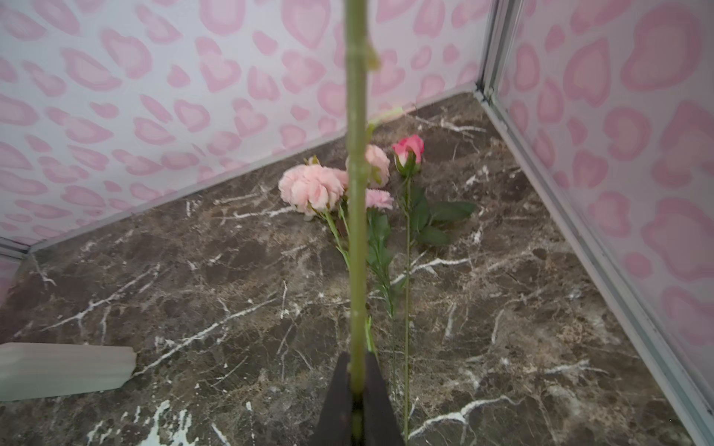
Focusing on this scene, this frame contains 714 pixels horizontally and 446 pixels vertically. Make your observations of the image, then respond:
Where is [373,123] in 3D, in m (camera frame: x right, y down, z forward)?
(0.039, -0.190, 0.507)

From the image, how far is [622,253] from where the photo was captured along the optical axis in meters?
0.332

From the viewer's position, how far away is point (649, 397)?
0.256m

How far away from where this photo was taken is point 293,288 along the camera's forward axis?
1.324 feet

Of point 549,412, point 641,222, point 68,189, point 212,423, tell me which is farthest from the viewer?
point 68,189

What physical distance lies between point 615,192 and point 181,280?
2.259 ft

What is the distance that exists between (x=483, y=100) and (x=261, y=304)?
52.8 cm

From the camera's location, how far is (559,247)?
33.4 cm

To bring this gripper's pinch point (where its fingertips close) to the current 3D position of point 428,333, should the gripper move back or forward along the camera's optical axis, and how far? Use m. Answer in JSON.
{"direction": "forward", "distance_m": 0.235}

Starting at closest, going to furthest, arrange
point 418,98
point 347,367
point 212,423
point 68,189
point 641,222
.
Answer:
point 347,367 → point 641,222 → point 212,423 → point 418,98 → point 68,189

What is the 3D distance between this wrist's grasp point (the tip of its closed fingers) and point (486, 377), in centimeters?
28.1

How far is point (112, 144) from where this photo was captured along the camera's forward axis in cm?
47.6

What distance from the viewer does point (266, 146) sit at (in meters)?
0.549

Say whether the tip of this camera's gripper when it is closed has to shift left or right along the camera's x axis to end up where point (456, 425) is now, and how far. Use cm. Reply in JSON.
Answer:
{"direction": "right", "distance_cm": 11.5}

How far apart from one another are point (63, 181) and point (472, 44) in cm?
85.7

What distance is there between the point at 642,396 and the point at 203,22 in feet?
2.235

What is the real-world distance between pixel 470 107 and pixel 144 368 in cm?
70.8

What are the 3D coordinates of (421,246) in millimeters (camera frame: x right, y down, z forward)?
(102, 32, 381)

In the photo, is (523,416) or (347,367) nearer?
(347,367)

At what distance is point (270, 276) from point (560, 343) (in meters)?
0.408

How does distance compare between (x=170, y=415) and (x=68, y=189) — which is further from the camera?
(x=68, y=189)

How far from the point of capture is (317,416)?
321 millimetres

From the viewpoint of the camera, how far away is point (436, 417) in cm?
29.2

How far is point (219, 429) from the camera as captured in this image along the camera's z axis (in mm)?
345

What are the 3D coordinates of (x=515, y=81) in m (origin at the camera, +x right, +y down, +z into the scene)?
(0.284, -0.234, 0.440)

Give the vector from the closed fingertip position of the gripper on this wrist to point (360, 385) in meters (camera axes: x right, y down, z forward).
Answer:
(0.001, -0.005, -0.020)
